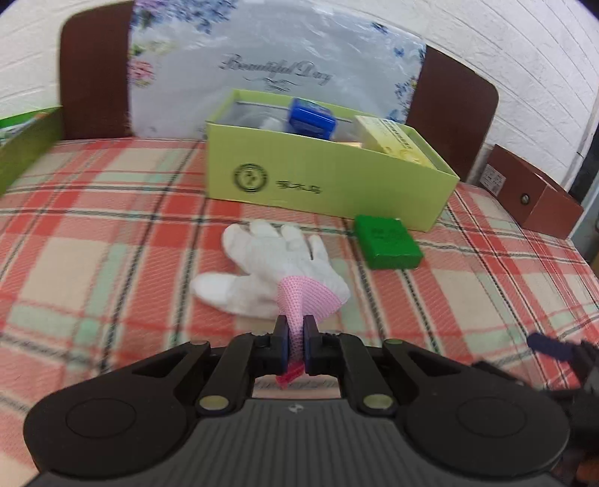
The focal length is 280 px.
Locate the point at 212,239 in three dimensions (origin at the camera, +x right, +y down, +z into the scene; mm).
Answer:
(-75, -13, 247)

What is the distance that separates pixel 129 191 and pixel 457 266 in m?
0.394

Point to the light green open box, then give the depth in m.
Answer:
(318, 176), 0.270 m

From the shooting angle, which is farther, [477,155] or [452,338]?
[477,155]

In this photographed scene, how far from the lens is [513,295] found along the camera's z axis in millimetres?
279

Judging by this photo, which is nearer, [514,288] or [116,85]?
[514,288]

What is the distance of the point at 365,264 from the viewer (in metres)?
0.260

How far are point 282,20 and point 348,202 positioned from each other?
0.298m

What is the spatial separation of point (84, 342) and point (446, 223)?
43.8cm

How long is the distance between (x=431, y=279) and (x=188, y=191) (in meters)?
0.280

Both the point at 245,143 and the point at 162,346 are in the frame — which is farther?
the point at 245,143

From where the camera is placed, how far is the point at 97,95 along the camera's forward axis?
0.326m

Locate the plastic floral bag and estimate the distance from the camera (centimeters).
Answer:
(270, 49), 33.3 centimeters

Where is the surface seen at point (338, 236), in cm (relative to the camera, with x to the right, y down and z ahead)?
(4.4, -1.8, 28.3)

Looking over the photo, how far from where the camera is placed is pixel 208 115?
0.397 m

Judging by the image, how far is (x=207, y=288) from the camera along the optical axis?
0.623 ft

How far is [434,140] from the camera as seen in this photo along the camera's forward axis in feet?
1.510

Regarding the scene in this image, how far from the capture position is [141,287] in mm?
194

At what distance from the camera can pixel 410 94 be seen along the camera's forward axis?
397mm
